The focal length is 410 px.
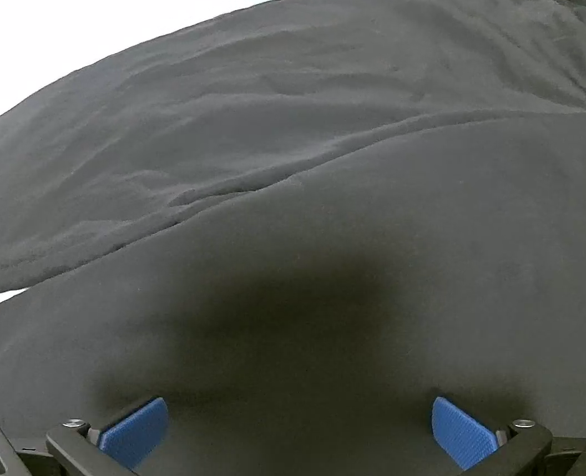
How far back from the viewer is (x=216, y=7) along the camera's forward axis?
0.405m

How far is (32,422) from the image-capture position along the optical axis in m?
0.145

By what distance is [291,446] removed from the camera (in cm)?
13.1

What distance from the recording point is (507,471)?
0.192ft

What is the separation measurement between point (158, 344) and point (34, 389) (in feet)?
0.222

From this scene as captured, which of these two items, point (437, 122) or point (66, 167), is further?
point (66, 167)

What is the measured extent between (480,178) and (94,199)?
0.221 m

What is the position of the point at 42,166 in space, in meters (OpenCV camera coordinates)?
(-0.194, -0.061, 0.275)

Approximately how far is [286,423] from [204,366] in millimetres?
39

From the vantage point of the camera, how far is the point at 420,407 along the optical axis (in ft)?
0.435

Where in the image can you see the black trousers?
(375, 146)

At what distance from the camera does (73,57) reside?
1.342 feet

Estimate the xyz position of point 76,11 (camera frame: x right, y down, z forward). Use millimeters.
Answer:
(-271, -295, 409)

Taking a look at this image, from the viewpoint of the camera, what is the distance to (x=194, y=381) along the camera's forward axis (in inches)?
5.77

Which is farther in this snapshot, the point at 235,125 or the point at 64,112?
the point at 64,112

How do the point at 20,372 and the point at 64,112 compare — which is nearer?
the point at 20,372

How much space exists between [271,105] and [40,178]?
0.592 feet

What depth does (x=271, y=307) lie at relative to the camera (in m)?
0.172
